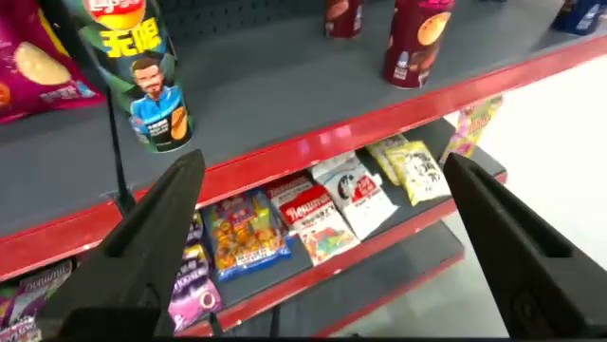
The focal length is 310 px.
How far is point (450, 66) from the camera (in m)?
0.46
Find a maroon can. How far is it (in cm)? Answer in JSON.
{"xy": [420, 19], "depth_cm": 36.7}
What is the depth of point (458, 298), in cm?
118.3
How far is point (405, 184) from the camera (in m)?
0.83
